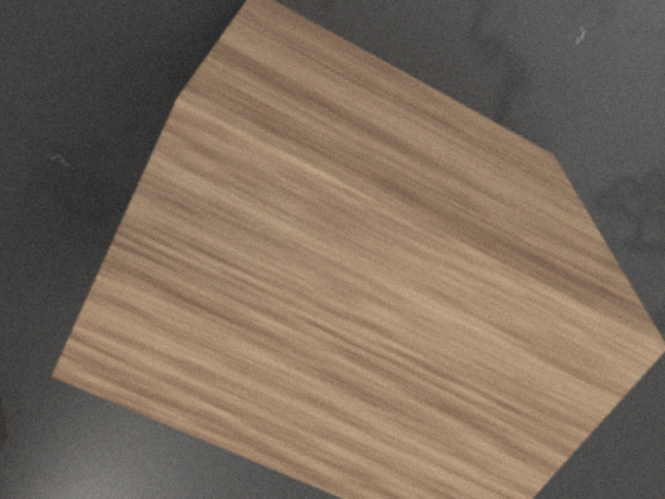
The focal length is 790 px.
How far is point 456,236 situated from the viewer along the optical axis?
10.2cm

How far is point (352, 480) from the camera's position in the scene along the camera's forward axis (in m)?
0.121

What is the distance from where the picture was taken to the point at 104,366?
4.42 inches

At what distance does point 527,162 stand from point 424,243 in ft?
0.201

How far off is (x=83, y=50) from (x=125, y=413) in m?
0.097

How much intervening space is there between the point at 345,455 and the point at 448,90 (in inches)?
3.30

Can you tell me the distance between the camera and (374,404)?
0.114 m

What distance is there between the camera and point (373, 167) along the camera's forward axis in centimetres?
10.8

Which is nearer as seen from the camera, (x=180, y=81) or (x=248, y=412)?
(x=248, y=412)

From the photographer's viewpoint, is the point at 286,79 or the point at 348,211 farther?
the point at 286,79

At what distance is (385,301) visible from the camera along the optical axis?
0.346 feet

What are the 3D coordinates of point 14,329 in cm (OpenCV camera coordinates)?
(-8.0, 2.0, 19.9)

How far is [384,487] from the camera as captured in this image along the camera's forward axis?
0.397ft

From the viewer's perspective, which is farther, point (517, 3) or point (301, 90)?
point (517, 3)

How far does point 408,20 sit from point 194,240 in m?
0.081

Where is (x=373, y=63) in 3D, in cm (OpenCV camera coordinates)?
(0.8, -3.7, 15.8)

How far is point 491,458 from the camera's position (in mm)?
118

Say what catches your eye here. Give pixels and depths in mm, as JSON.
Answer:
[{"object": "block", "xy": [358, 280], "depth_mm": 104}]
